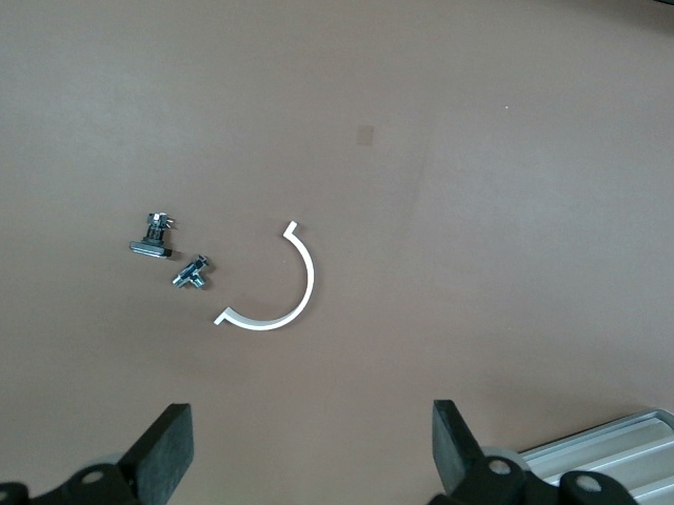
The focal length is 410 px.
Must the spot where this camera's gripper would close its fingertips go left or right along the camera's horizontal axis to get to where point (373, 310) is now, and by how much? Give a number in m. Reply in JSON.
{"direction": "right", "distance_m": 0.061}

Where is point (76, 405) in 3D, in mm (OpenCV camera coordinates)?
(-420, 237, 644)

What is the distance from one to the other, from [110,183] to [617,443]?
863 mm

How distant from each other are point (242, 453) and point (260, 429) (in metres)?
0.052

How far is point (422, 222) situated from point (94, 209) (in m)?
0.494

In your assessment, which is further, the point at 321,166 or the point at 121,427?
the point at 121,427

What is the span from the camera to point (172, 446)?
0.436ft

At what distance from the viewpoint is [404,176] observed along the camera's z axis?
0.606 metres

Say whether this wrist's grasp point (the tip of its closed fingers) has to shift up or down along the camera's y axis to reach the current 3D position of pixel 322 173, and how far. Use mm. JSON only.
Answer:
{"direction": "up", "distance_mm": 187}

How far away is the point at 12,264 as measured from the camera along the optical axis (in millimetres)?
616

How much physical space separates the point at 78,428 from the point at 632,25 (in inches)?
40.86

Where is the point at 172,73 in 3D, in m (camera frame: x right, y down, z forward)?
(-0.243, -0.266, 0.586)

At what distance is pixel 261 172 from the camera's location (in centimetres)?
60.4

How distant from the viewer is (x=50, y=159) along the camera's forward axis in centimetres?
59.9

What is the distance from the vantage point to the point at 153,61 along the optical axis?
58.4 centimetres

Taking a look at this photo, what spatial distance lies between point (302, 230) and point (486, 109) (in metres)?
0.323

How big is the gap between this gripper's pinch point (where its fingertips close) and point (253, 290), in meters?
0.477

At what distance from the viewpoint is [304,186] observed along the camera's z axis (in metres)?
0.607

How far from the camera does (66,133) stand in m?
0.595

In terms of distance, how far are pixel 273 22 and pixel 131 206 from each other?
1.116ft

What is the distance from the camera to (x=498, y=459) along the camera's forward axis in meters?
0.115

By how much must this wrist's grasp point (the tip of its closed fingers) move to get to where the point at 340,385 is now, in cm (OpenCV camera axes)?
(1.1, 14.1, 48.0)

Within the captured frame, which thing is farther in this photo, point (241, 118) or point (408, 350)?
point (408, 350)

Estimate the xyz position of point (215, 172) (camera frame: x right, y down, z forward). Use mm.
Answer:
(-185, -126, 603)

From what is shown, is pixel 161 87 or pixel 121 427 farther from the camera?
pixel 121 427
